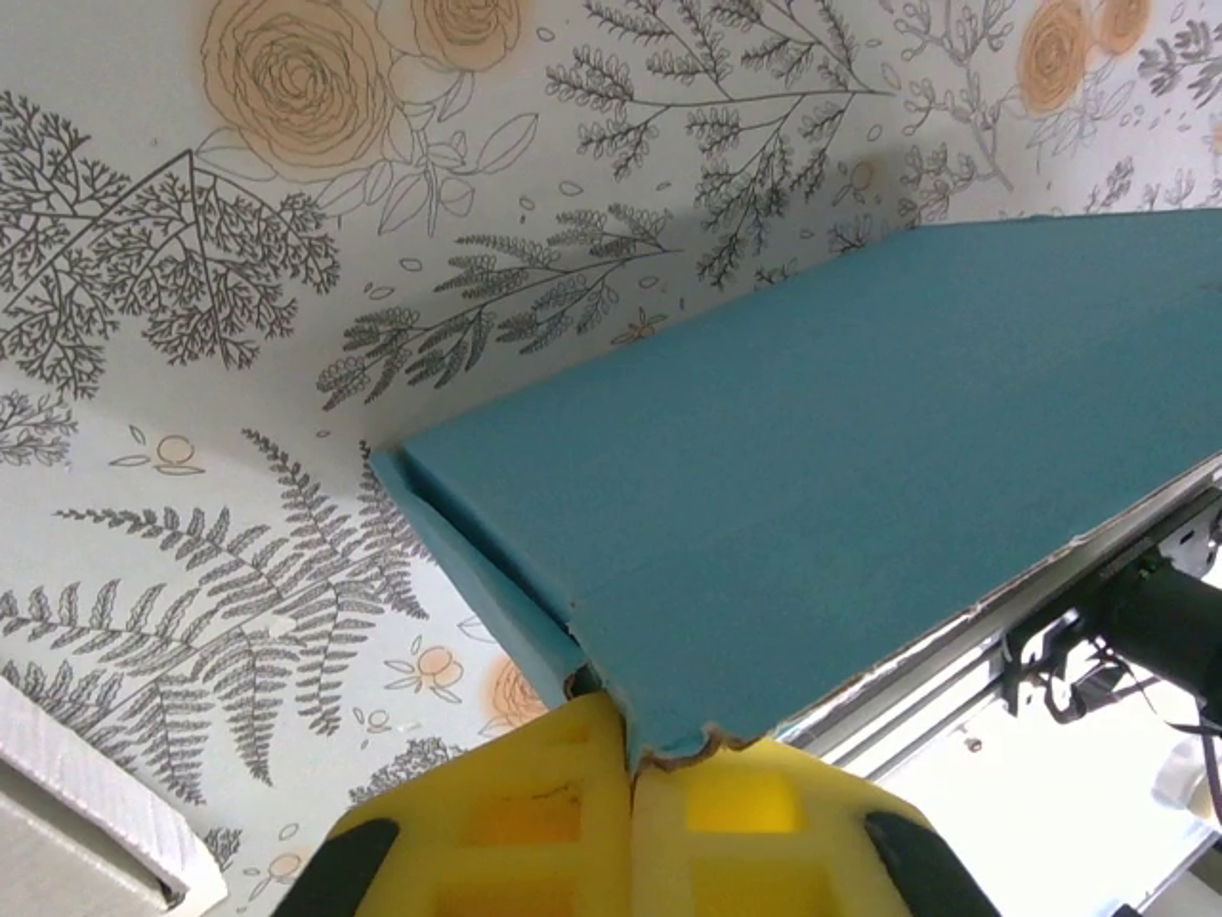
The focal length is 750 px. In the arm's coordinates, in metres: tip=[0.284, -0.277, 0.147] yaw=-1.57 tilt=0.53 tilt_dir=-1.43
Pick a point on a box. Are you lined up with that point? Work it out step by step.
Box: at (821, 440)
Where the gripper would land: (543, 626)
Offset right in the picture ≈ 0.053 m
Offset up in the picture ≈ 0.021 m
Picture right, in the arm's axes = (cos(yaw), sin(yaw)) = (cos(-1.57), sin(-1.57)) = (0.001, -1.000)
Picture up, in the arm's axes = (-sin(yaw), cos(yaw)) = (1.000, 0.001)
Move = offset right × picture right + offset up × picture up = 0.053 × (0.001, -1.000) + 0.021 × (1.000, 0.001) = (0.021, -0.053) m
Goal = tip + move = (0.284, -0.277) + (0.021, -0.053) = (0.305, -0.330) m
Length of the move = √(0.021² + (-0.053)²) = 0.057 m
Lined up (within 0.02 m)? 0.057 ≥ 0.02, so no
